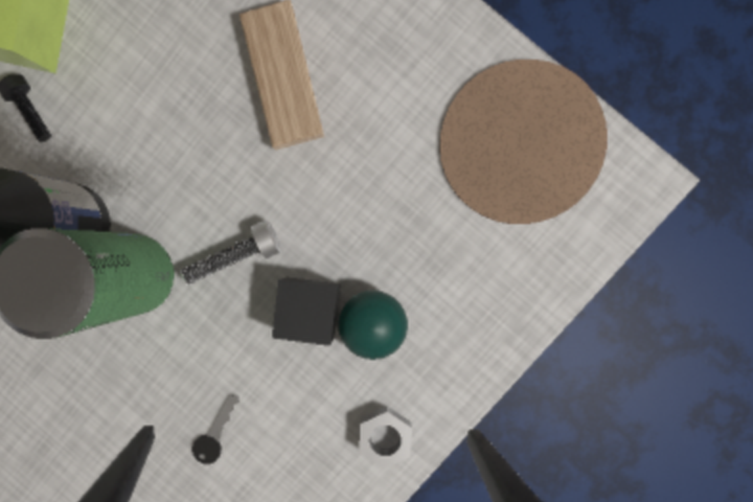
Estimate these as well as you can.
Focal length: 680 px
**Required end-effector translation to the key? A rough figure will do.**
left: 0.06 m, down: 0.15 m, forward: 0.26 m

**How far is the can beyond where the jaws currently end, along the gripper axis? A rough figure will do.**
0.16 m

**How far is the ball laterally from where the fingertips are? A rough figure will do.**
right: 0.04 m

**State the gripper-frame displacement from the fingertips to the block located at (282,75). A rough figure will do.**
left: 0.02 m, up: 0.08 m, forward: 0.30 m

**What is the remaining forward travel for the fingers to reach the nut? A rough figure will do.**
0.24 m

**How much farther forward along the gripper's pointing direction is the bottle than the fingertips? A rough figure will do.**
0.20 m

**I need the approach-axis distance from the fingertips to the ball. A rough figure will do.**
0.23 m

**Is the bolt located at (236,253) further left than the gripper is? (yes/no)**
yes

